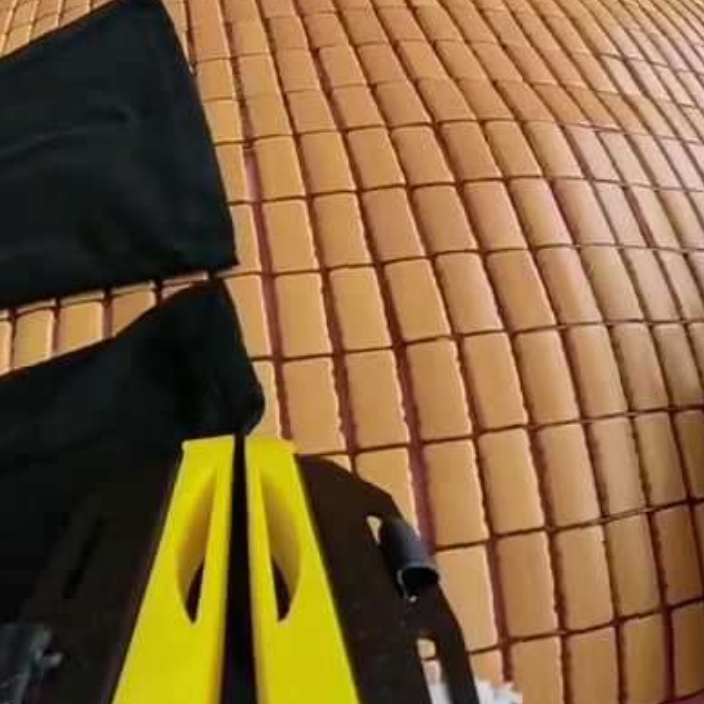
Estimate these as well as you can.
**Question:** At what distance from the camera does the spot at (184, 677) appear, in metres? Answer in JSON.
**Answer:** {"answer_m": 0.057}

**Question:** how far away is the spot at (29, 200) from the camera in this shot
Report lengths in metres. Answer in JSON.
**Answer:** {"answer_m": 0.196}

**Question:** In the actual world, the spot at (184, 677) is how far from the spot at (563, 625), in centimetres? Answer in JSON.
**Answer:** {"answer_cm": 14.1}

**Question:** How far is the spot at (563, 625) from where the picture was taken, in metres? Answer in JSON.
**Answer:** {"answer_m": 0.150}

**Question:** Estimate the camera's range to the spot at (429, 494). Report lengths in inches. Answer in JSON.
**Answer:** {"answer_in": 6.5}

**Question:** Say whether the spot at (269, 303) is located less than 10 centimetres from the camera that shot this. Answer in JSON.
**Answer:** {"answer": false}

